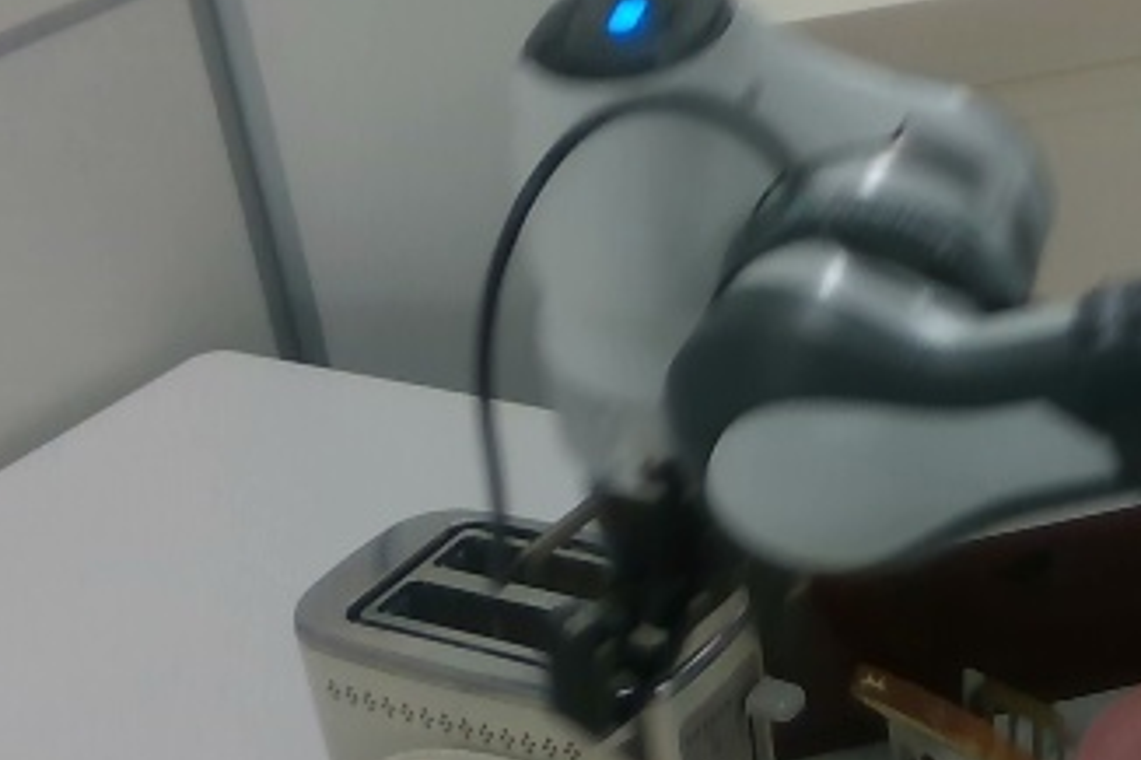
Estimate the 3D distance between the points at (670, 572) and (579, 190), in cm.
18.6
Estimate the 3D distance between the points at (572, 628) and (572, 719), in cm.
5.1
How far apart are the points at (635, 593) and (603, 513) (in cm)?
3.9
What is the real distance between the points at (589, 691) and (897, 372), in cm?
27.6
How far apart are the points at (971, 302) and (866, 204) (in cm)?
4.5
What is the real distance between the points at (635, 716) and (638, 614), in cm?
5.2
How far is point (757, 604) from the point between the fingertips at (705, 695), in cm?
4.7
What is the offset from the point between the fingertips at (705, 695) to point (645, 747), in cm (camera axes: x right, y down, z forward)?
-2.3, 2.1, -3.8
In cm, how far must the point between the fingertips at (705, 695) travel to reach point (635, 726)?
5.9
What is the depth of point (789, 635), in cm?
95.1
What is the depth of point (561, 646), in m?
0.84
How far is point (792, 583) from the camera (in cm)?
92.6
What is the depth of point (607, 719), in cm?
86.4
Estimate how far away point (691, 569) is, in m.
0.82
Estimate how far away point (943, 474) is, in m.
0.62
